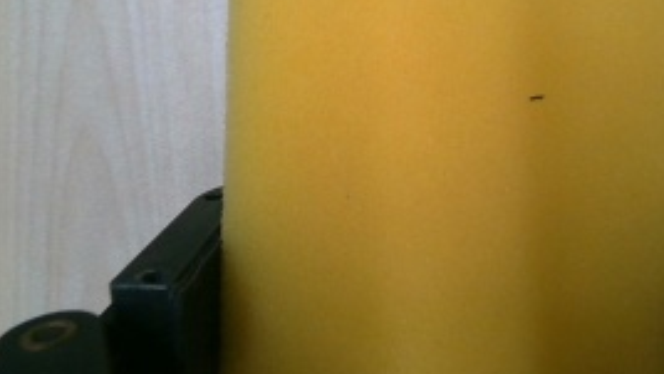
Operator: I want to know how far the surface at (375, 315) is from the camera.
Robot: 7.4 cm
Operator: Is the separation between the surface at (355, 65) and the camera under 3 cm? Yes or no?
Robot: no
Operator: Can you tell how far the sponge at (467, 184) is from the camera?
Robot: 7.1 cm
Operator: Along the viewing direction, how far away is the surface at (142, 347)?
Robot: 7.0 cm
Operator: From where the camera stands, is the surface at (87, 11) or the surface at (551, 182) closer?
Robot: the surface at (551, 182)
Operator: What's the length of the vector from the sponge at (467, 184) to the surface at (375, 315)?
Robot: 2.2 cm
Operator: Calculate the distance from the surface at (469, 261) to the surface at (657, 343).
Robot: 2.9 cm
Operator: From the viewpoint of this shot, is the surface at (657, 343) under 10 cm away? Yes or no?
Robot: yes
